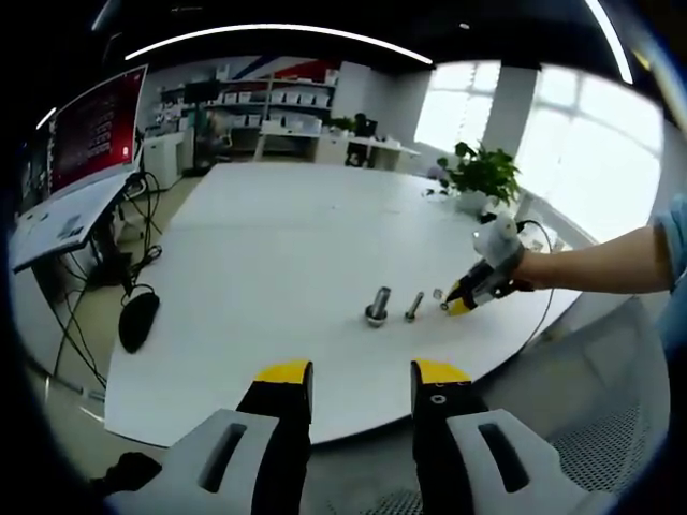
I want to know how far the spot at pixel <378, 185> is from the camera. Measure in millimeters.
1015 millimeters

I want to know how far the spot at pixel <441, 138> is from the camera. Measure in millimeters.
3521 millimeters

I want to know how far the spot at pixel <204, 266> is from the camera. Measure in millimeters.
371 millimeters

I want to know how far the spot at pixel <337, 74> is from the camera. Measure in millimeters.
3912 millimeters

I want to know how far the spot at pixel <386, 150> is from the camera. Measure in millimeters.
3201 millimeters

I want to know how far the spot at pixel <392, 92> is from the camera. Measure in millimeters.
4531 millimeters

